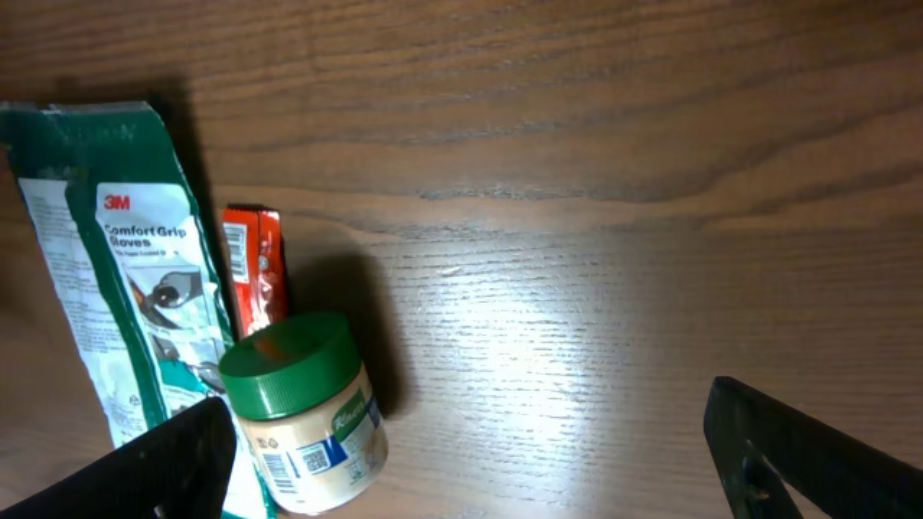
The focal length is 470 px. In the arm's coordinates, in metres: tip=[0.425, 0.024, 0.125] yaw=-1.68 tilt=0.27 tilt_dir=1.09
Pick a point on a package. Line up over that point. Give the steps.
Package: pixel (107, 195)
Going straight down, the gripper lands at: (530, 241)
Gap right in the image: about -0.233 m
Gap up in the image: about 0.013 m
Image right, in the arm's axes = (cos(yaw), sin(yaw)) = (cos(-1.68), sin(-1.68)) = (-0.109, -0.994)
Image up, in the arm's axes = (-sin(yaw), cos(yaw)) = (0.994, -0.109)
Move = gap right * image right + gap up * image up = -0.233 * (-0.109, -0.994) + 0.013 * (0.994, -0.109) = (0.038, 0.230) m
New position = tip + move = (0.425, 0.024) + (0.038, 0.230) = (0.463, 0.254) m
Distance to move = sqrt(0.038^2 + 0.230^2) = 0.233 m
Lined up before moving (within 0.02 m)? 0.233 >= 0.02, so no
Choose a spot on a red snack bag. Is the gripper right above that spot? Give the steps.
Red snack bag: pixel (251, 225)
Going straight down, the gripper lands at: (530, 241)
Gap right in the image: about -0.150 m
Gap up in the image: about -0.001 m
Image right, in the arm's axes = (cos(yaw), sin(yaw)) = (cos(-1.68), sin(-1.68)) = (-0.109, -0.994)
Image up, in the arm's axes = (-sin(yaw), cos(yaw)) = (0.994, -0.109)
Move = gap right * image right + gap up * image up = -0.150 * (-0.109, -0.994) + (-0.001) * (0.994, -0.109) = (0.015, 0.149) m
New position = tip + move = (0.425, 0.024) + (0.015, 0.149) = (0.440, 0.173) m
Distance to move = sqrt(0.015^2 + 0.149^2) = 0.150 m
Lined up (within 0.02 m)? 0.150 >= 0.02, so no
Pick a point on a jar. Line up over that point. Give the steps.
Jar: pixel (293, 369)
Going straight down, the gripper lands at: (530, 241)
Gap right in the image: about -0.098 m
Gap up in the image: about -0.053 m
Image right, in the arm's axes = (cos(yaw), sin(yaw)) = (cos(-1.68), sin(-1.68)) = (-0.109, -0.994)
Image up, in the arm's axes = (-sin(yaw), cos(yaw)) = (0.994, -0.109)
Move = gap right * image right + gap up * image up = -0.098 * (-0.109, -0.994) + (-0.053) * (0.994, -0.109) = (-0.042, 0.103) m
New position = tip + move = (0.425, 0.024) + (-0.042, 0.103) = (0.383, 0.127) m
Distance to move = sqrt((-0.042)^2 + 0.103^2) = 0.111 m
Lined up before moving (within 0.02 m)? 0.111 >= 0.02, so no
